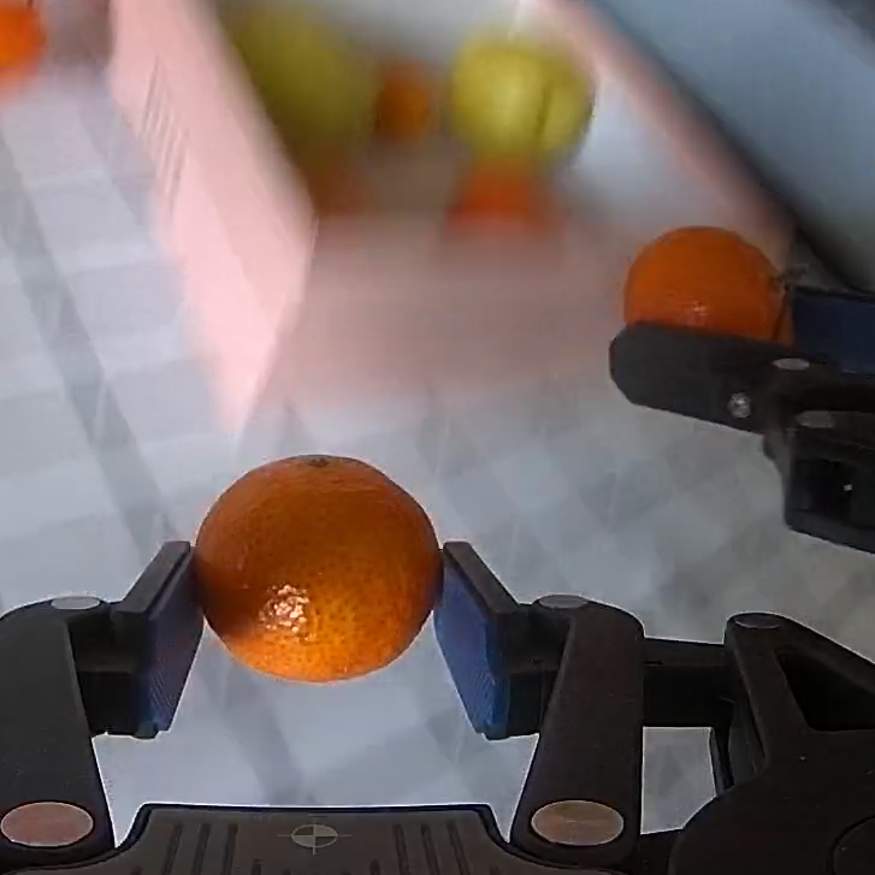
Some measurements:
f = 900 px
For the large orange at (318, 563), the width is 37 millimeters.
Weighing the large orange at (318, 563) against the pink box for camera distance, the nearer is the large orange.
